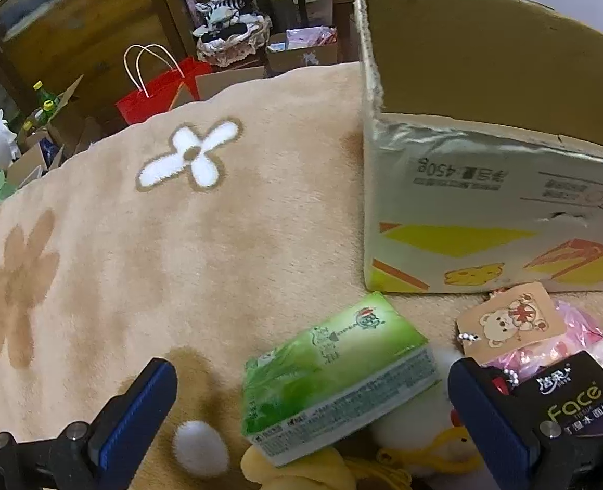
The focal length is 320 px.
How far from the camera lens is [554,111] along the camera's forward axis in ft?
0.57

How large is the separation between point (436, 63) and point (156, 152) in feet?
0.77

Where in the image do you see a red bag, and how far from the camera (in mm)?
(156, 90), 614 mm

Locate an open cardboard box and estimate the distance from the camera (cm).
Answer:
(515, 220), 8.9 cm

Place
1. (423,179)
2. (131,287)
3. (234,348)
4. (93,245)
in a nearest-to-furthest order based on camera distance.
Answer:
1. (423,179)
2. (234,348)
3. (131,287)
4. (93,245)

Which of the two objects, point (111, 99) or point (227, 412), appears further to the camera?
point (111, 99)

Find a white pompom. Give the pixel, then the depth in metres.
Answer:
(202,449), 0.138 metres

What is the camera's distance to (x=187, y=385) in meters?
0.16

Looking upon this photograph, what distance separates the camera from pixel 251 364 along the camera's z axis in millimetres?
141

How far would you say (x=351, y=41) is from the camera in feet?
3.86

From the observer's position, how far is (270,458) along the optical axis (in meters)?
0.10

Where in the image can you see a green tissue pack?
(338, 382)

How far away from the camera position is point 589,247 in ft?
0.31

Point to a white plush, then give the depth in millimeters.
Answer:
(427, 428), 103 millimeters

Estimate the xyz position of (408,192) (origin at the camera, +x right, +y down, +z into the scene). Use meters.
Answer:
(0.030, -0.015, 0.086)

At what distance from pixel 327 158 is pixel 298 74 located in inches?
4.83

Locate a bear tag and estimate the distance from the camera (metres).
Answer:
(515, 324), 0.124 metres

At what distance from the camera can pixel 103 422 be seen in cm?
6.4

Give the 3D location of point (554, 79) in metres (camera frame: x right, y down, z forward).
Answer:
(0.177, -0.123, 0.152)

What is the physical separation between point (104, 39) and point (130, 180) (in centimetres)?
111.7

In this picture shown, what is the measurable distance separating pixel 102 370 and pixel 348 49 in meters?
1.36

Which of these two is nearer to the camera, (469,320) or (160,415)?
(160,415)

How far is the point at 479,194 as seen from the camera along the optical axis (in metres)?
0.08
